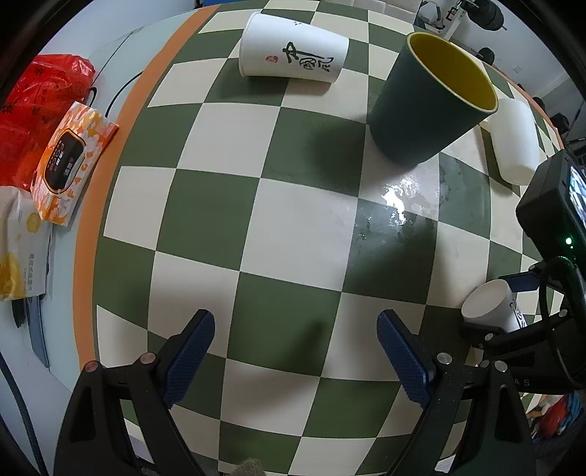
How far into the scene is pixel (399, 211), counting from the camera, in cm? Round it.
I'd say 17 cm.

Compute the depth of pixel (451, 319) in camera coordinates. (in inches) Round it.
About 6 in.

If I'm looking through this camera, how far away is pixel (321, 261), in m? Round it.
It's 0.17 m away.

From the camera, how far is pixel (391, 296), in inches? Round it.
7 in.

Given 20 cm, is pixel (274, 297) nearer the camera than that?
yep

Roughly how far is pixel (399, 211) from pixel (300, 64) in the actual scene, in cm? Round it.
I get 15 cm.

